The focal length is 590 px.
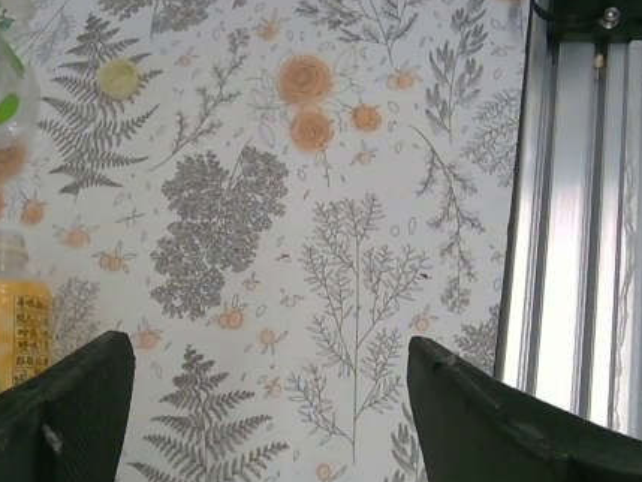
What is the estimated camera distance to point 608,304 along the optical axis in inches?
14.22

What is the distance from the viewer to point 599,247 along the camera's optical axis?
1.222ft

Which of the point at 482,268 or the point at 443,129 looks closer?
the point at 482,268

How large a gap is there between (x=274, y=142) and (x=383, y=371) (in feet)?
0.57

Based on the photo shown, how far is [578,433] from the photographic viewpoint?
0.286 ft

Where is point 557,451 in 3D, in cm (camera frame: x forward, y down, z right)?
(7.8, 2.7, 3.1)

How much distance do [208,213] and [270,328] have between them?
3.64 inches

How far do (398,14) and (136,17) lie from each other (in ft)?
0.67

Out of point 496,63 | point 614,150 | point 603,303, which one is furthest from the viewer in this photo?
point 496,63

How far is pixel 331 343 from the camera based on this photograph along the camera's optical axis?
0.37 meters

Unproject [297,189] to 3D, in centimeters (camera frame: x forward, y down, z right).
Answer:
(40.2, -3.5, -1.7)

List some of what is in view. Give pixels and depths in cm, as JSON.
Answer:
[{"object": "rail", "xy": [575, 211], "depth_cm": 38.1}]

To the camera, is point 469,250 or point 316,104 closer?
point 469,250

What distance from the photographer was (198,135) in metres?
0.42

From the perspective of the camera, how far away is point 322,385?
35.9cm

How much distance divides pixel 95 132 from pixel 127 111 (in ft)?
0.10

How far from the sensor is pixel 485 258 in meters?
0.38

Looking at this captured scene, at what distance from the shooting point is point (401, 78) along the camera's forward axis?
0.42 meters
